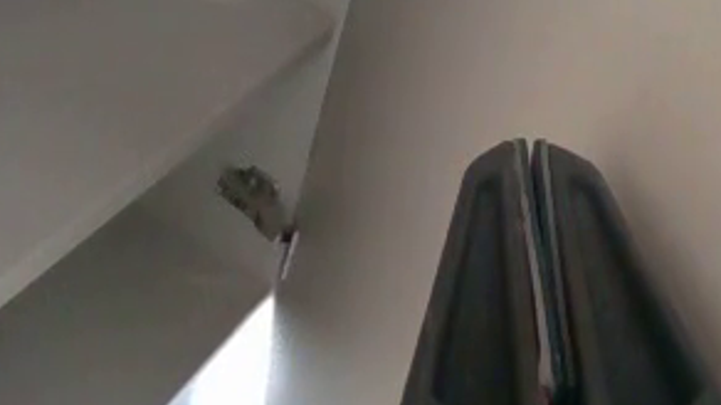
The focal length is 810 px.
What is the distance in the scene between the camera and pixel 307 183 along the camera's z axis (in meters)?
0.506

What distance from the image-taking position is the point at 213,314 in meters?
0.625

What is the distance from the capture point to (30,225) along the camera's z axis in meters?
0.333

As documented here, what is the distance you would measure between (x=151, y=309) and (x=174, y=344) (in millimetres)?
34

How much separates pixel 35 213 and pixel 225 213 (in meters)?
0.278

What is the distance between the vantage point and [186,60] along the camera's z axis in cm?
41.9

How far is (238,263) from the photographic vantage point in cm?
64.6

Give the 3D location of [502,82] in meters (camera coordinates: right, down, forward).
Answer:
(0.035, -0.029, 0.188)

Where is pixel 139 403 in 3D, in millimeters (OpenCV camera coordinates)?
(-148, 138, 572)

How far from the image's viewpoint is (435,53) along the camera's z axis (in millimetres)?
252

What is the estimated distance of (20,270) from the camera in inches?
12.79

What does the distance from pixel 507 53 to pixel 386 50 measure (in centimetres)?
14.3

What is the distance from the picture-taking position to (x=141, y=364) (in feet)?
1.944

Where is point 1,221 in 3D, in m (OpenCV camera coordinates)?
(-0.138, 0.007, 0.333)

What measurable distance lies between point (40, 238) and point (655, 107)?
10.60 inches

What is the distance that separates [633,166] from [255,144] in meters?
0.446

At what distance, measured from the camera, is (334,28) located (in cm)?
47.1
